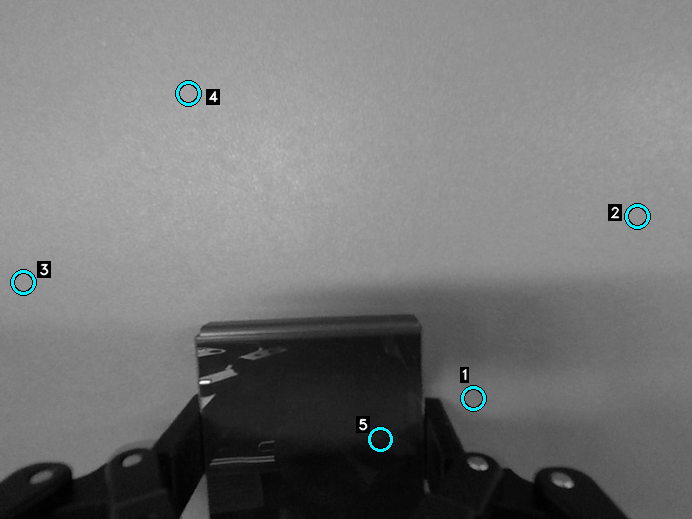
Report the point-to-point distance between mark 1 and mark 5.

39 mm

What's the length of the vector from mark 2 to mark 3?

It's about 223 mm.

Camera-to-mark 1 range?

It's 149 mm away.

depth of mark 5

Estimated at 133 mm.

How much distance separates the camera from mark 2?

I'd estimate 145 mm.

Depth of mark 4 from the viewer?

The camera is 150 mm from mark 4.

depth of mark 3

It's 154 mm away.

